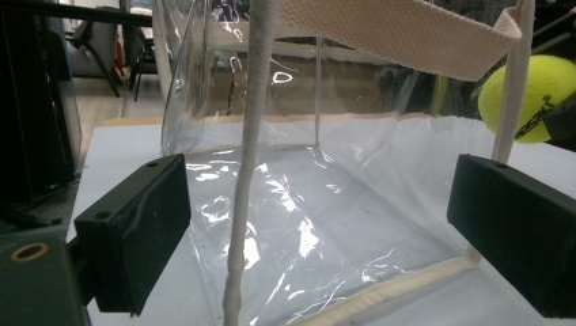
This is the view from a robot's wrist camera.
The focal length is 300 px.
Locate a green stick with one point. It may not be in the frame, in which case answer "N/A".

N/A

